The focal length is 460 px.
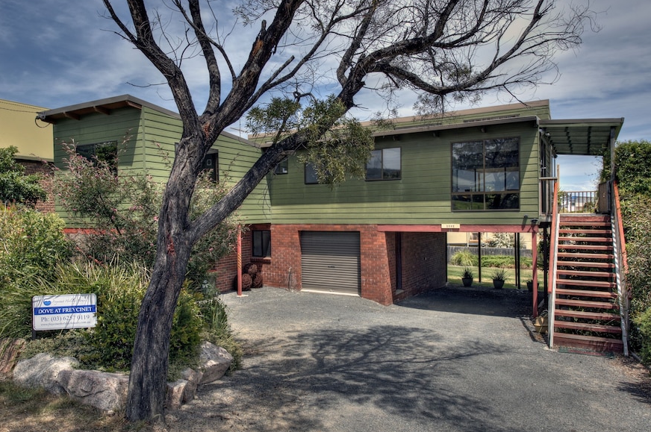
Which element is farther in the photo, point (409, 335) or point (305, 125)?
point (409, 335)

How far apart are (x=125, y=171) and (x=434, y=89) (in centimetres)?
877

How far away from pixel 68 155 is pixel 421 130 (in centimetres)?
1085

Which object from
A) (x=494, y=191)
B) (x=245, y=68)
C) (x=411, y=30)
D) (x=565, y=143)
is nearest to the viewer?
(x=245, y=68)

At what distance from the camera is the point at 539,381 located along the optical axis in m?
7.76

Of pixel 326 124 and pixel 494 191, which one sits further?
pixel 494 191

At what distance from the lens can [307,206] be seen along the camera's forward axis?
16874 millimetres

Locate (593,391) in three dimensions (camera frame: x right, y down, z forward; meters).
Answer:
(4.19, 2.75, 7.34)

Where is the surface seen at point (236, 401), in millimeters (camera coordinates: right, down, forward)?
(-1263, 2620, 6488)

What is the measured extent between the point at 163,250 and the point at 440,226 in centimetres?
1066

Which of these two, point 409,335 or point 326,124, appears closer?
point 326,124

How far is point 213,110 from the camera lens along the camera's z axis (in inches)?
245

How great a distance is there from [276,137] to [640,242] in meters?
8.69

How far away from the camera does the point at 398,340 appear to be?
1058 cm

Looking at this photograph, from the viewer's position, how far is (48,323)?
253 inches

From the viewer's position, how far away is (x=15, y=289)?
7437mm

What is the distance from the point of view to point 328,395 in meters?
6.87

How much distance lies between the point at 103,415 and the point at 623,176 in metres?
15.3

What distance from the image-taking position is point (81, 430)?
199 inches

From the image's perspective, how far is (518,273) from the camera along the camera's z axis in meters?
19.2

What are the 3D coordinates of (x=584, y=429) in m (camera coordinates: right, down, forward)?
(3.25, 2.69, 5.89)

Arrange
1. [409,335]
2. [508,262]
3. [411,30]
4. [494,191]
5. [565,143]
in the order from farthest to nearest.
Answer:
[508,262] > [565,143] > [494,191] > [409,335] > [411,30]

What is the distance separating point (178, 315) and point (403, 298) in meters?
11.1
